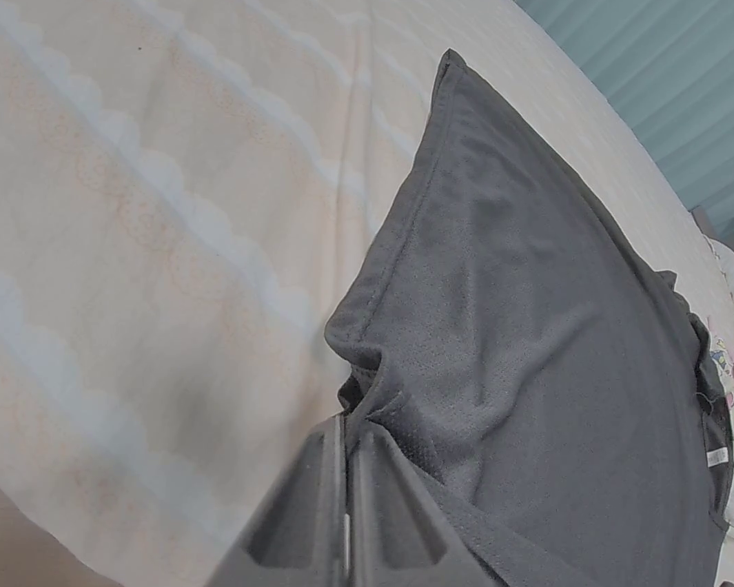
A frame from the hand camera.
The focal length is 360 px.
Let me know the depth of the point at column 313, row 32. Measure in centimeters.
21.7 cm.
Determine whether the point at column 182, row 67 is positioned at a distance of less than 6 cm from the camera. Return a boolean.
False
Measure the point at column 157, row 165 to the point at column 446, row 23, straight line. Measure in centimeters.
43.5 cm.
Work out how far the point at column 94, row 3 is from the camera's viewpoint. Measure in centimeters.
12.7 cm.
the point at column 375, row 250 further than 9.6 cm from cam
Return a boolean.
True
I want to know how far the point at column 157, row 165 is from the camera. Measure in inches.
4.9 in.
